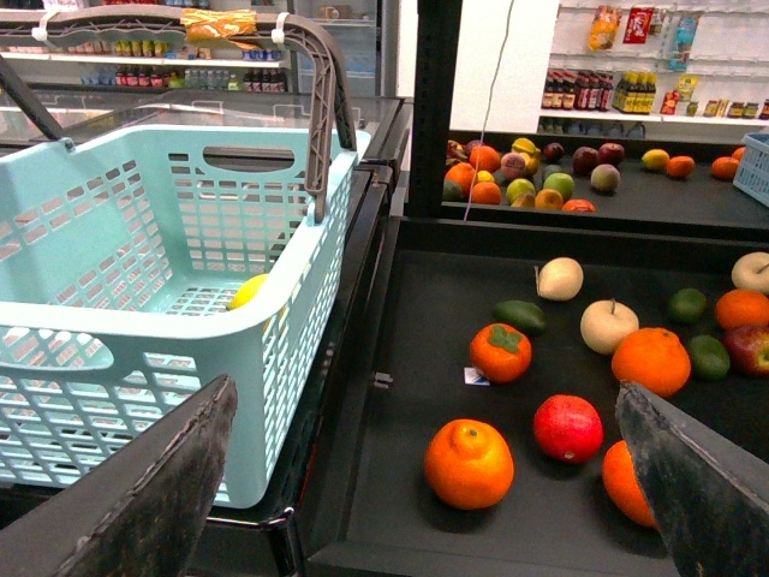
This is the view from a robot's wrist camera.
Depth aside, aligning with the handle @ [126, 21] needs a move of 182 mm to the left and 68 mm up.
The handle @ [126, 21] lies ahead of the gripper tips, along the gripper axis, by 293 mm.
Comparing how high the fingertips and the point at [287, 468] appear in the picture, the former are higher.
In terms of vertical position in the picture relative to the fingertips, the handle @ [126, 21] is further up.
